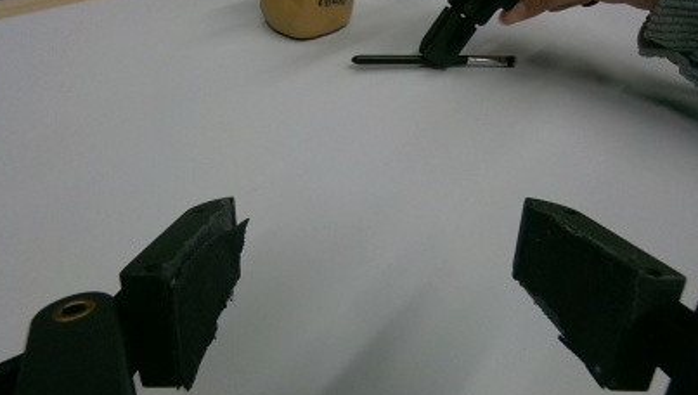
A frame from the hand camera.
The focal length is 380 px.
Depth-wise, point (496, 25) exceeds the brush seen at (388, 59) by 8 centimeters.
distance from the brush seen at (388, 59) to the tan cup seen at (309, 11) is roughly 8 centimeters
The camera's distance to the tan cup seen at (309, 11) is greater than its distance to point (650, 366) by 24 centimeters.
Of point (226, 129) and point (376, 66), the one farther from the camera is point (376, 66).
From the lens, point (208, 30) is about 32 centimeters away.
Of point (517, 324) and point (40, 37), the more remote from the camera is point (40, 37).
